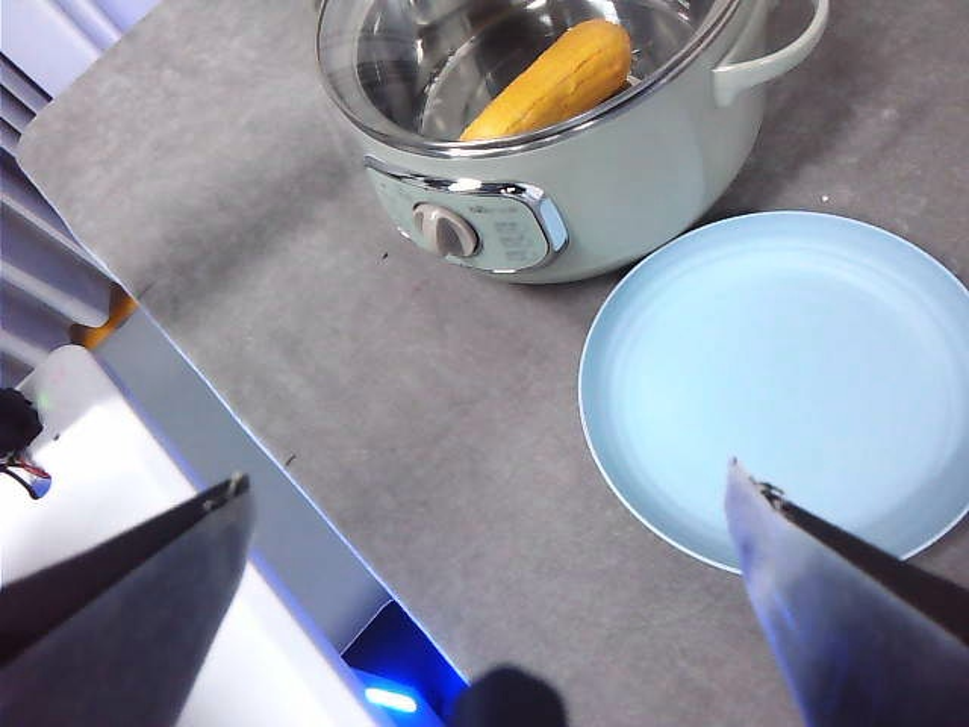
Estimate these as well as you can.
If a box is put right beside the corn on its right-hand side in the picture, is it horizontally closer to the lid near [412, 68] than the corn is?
no
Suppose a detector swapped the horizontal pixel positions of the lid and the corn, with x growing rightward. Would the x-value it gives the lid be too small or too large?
too large
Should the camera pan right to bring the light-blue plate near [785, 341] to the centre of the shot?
yes
